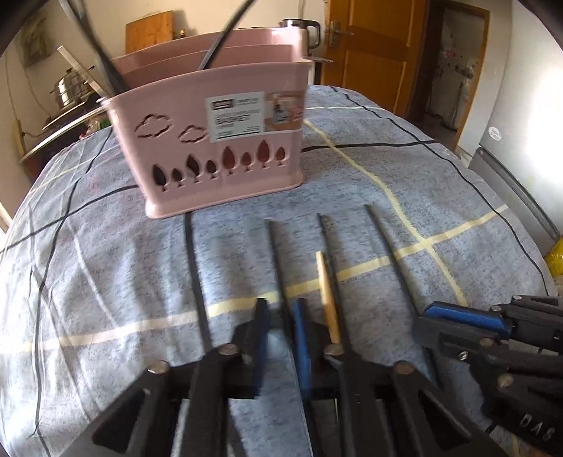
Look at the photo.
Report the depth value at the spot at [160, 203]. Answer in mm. 171
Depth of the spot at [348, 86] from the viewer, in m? 1.225
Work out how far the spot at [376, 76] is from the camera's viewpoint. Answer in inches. 47.3
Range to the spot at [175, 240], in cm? 15.6
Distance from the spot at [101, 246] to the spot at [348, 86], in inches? 60.6
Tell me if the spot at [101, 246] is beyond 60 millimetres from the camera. yes
